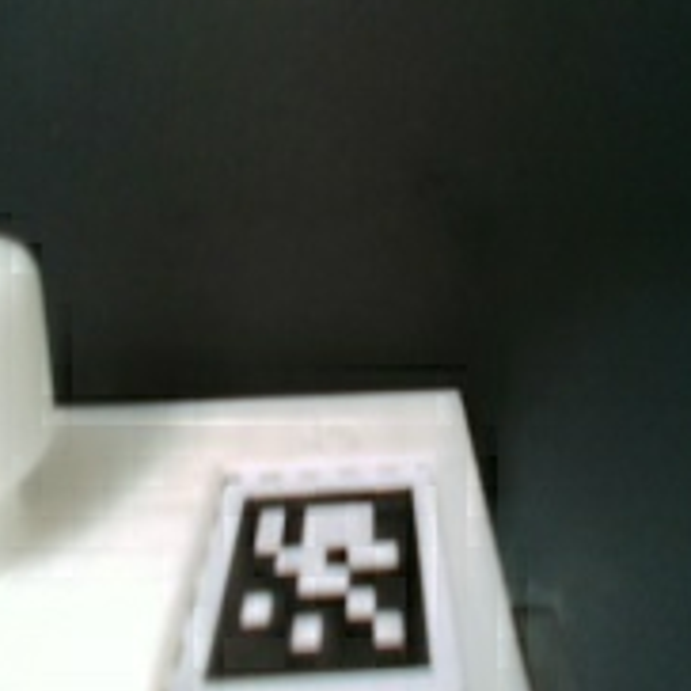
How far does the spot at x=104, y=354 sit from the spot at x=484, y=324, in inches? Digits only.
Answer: 2.3
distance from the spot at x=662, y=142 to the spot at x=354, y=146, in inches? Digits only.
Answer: 1.8
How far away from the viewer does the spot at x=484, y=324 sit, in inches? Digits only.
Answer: 3.7
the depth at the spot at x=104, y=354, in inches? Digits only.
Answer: 3.8
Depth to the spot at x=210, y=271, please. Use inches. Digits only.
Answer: 3.7
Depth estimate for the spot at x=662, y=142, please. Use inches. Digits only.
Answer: 3.5
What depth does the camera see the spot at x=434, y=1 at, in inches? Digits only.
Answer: 3.4
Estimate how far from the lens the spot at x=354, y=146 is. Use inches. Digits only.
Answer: 3.5
